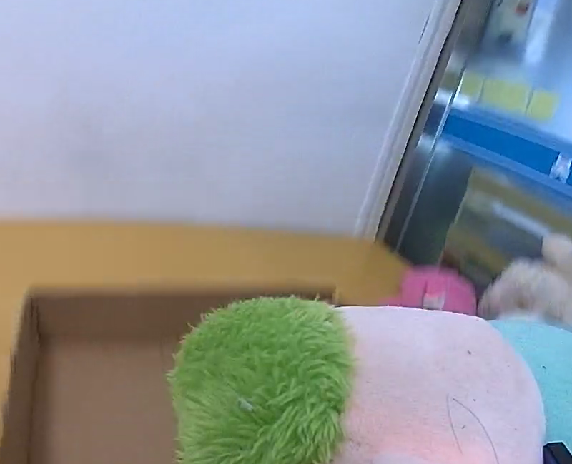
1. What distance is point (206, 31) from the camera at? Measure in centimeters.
About 86.5 centimeters.
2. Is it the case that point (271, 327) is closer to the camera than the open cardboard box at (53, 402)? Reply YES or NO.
YES
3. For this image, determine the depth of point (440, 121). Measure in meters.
The depth is 1.141 meters.
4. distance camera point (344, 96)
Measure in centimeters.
Point (344, 96) sits about 105.4 centimeters away.
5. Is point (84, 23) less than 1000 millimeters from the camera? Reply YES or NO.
YES
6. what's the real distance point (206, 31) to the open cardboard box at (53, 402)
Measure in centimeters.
roughly 75.3 centimeters
